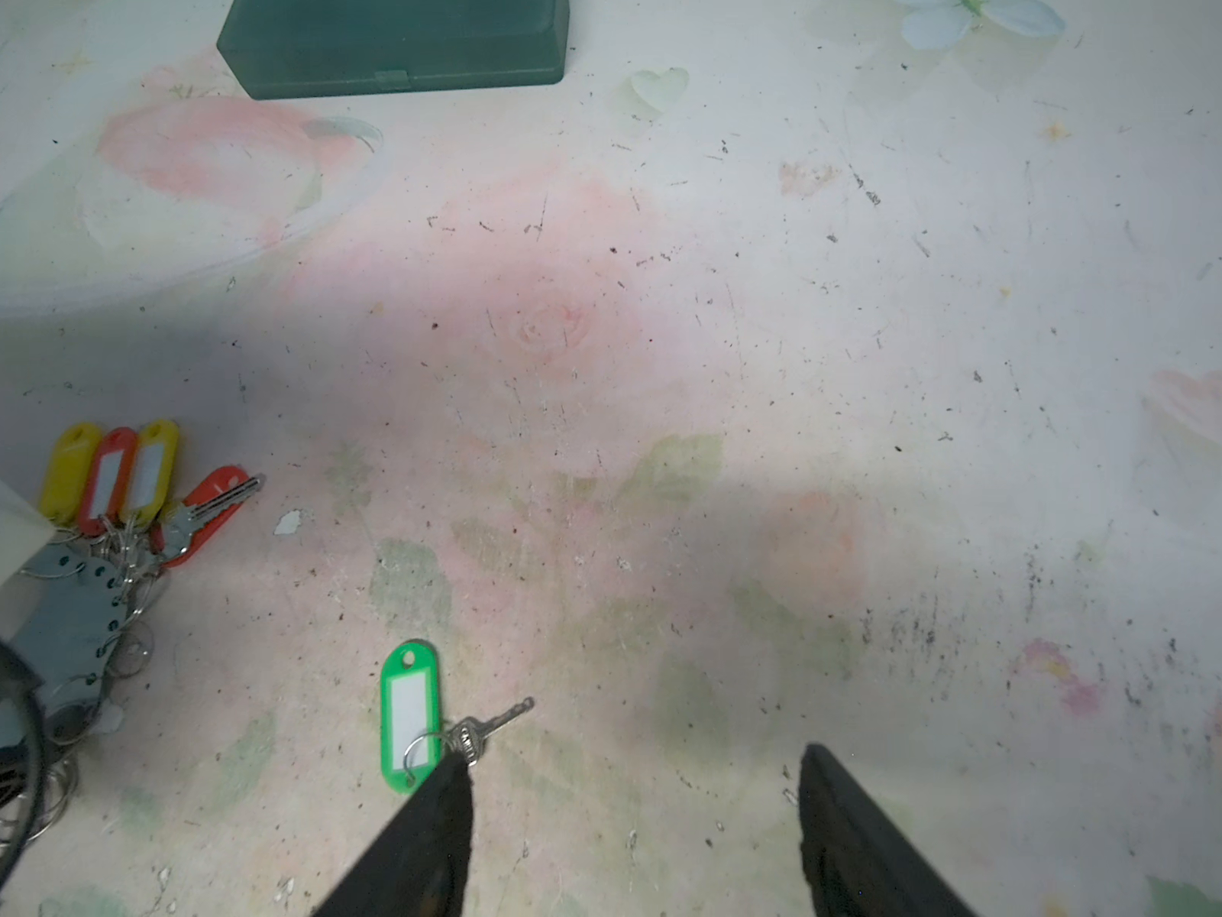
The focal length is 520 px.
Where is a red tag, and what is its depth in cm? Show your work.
Pixel: (108, 475)
Endpoints: (92, 537), (123, 427)
Size in the image = √((123 - 92)² + (537 - 427)²) = 114 px
Actual size ≈ 4.8 cm
Distance = focal length · actual size / size in the image = 520 · 4.8 / 114 = 21.9 cm
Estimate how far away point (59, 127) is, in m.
0.320
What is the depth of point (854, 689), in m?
0.189
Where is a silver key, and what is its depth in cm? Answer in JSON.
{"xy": [470, 733], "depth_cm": 19.2}
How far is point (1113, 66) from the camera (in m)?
0.279
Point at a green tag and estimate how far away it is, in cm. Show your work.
Pixel: (409, 673)
Endpoints: (381, 716), (440, 716)
Size in the image = 440 - 381 = 59 px
Actual size ≈ 2.3 cm
Distance = focal length · actual size / size in the image = 520 · 2.3 / 59 = 20.3 cm
